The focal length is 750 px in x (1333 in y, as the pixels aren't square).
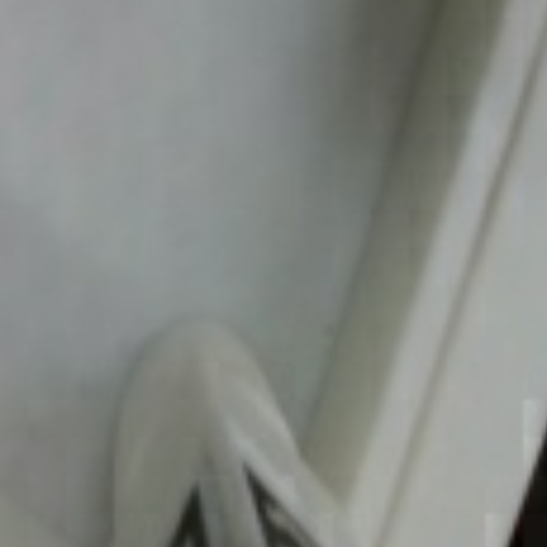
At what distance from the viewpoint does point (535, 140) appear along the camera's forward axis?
13.1 centimetres

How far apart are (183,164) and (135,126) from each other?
1.0 centimetres

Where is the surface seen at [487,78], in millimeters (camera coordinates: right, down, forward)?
(36, -19, 130)

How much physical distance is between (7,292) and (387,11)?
0.265 ft

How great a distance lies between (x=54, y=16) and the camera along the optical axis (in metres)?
0.137

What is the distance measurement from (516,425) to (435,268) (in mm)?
21

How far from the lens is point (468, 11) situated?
0.141 metres

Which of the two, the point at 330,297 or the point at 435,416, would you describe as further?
the point at 330,297

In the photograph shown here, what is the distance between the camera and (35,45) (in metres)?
0.137

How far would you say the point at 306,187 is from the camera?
0.498 ft

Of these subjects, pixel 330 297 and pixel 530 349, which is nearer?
pixel 530 349

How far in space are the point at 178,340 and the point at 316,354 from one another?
0.030 metres

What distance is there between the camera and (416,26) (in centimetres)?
15.3

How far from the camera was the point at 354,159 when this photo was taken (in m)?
0.153

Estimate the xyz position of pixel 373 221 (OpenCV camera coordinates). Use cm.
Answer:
(2.0, -0.6, 15.5)

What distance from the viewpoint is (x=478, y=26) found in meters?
0.136

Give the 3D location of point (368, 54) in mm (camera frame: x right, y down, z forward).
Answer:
(19, -25, 151)

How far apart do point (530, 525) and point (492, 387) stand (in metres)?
0.049

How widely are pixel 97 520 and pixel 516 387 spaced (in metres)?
0.081

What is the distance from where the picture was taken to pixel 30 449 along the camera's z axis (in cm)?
14.5
